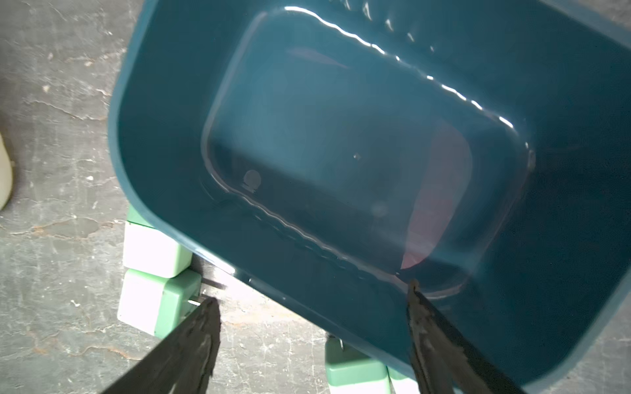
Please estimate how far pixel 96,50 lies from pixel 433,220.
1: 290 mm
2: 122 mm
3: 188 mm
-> 1
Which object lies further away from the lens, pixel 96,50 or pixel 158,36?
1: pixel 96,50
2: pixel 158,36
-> 1
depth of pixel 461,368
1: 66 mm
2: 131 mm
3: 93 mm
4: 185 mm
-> 1
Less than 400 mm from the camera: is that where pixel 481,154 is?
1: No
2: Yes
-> 2
